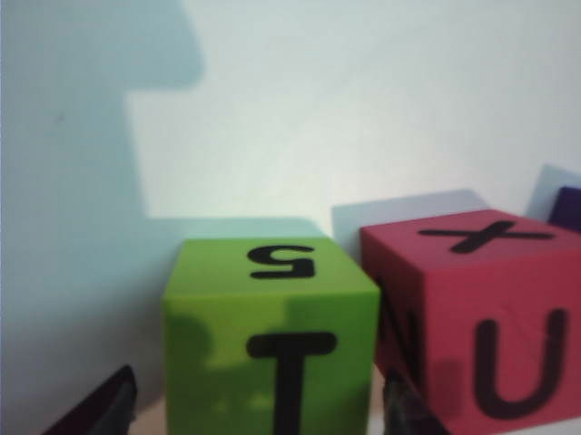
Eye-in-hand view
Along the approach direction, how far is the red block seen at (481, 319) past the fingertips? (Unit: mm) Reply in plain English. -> The red block seen at (481, 319) lies ahead of the gripper tips, along the gripper axis, by 14 mm.
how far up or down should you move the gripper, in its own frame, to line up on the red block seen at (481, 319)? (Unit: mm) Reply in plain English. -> On the wrist cam picture, the red block seen at (481, 319) is away from where the fingers aim, vertically, by 7 mm up.
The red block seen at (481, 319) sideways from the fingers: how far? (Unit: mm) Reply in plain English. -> Relative to the jaws, the side-to-side position of the red block seen at (481, 319) is 55 mm right.
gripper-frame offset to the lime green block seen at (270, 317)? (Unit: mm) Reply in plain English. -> The end effector reaches the lime green block seen at (270, 317) with its fingertips after moving 3 mm right, 14 mm up and 6 mm forward.
